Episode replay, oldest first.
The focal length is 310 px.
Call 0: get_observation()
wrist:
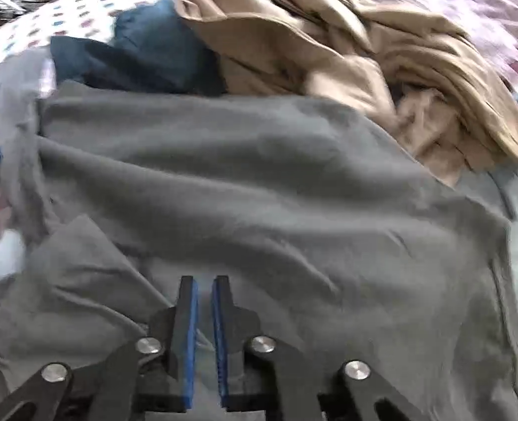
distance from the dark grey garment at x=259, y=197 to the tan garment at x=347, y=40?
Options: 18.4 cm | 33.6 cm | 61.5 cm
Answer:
18.4 cm
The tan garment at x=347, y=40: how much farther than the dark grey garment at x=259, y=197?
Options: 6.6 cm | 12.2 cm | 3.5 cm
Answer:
6.6 cm
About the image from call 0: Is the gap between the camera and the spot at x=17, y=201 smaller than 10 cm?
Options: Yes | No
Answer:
No
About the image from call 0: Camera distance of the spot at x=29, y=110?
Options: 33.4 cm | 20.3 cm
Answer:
20.3 cm
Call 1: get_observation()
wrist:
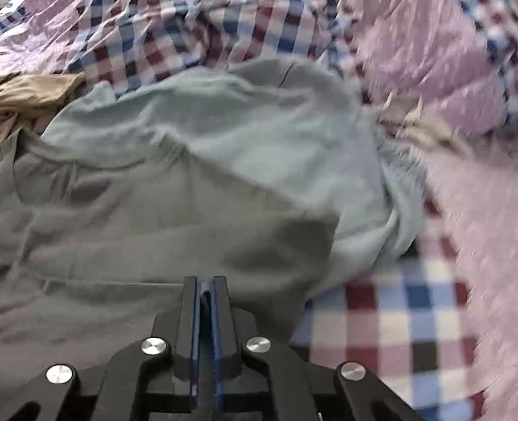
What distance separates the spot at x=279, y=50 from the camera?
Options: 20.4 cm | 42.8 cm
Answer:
42.8 cm
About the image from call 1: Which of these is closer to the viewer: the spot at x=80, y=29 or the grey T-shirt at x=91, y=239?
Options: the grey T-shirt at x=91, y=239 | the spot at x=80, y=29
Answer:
the grey T-shirt at x=91, y=239
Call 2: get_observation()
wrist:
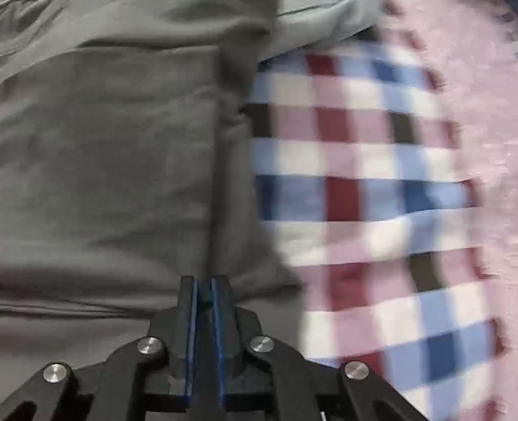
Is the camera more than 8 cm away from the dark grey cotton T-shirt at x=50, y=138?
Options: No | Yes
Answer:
Yes
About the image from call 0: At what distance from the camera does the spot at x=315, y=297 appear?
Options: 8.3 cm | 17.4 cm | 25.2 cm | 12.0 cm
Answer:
17.4 cm
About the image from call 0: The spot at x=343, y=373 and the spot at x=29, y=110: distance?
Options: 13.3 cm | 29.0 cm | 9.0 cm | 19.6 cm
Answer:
29.0 cm
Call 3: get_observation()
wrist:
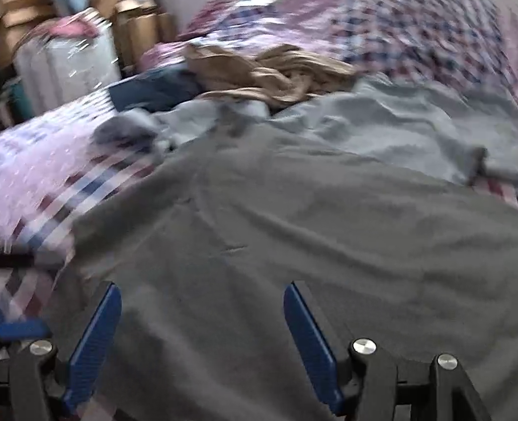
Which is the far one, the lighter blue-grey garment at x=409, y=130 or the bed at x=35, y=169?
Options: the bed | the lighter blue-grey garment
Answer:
the lighter blue-grey garment
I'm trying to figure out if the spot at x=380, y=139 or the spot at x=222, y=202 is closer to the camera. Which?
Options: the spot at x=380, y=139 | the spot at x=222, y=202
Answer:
the spot at x=222, y=202
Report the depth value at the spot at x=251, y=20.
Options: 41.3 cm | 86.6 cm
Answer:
86.6 cm
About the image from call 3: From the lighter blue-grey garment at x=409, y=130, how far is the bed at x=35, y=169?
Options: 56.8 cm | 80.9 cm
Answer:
56.8 cm
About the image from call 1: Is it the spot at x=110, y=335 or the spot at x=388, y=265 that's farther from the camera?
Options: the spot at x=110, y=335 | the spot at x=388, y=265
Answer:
the spot at x=388, y=265
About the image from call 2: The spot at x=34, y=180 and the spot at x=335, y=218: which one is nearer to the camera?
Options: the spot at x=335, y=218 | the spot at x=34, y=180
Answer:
the spot at x=34, y=180
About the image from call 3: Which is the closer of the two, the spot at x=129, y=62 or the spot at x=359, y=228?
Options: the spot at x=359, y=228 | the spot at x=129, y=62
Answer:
the spot at x=359, y=228
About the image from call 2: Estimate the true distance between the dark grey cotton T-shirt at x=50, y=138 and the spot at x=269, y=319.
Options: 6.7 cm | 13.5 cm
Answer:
13.5 cm
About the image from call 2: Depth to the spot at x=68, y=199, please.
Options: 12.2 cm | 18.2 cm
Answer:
12.2 cm
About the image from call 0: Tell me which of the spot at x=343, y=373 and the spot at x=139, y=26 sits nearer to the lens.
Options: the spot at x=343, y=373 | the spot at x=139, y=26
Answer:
the spot at x=343, y=373
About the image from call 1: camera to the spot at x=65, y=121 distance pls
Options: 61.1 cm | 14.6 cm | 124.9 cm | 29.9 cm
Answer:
29.9 cm
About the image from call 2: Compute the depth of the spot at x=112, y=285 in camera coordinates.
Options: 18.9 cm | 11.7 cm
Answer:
11.7 cm
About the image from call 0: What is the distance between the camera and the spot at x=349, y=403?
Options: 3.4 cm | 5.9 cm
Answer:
5.9 cm
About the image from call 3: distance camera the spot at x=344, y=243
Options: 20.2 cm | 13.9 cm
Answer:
20.2 cm
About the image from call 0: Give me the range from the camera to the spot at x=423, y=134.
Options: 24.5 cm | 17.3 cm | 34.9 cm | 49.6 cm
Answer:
24.5 cm
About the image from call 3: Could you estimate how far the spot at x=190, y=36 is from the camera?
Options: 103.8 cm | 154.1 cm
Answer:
103.8 cm
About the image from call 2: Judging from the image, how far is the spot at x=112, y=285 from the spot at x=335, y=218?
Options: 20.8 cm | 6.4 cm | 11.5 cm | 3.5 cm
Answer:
11.5 cm
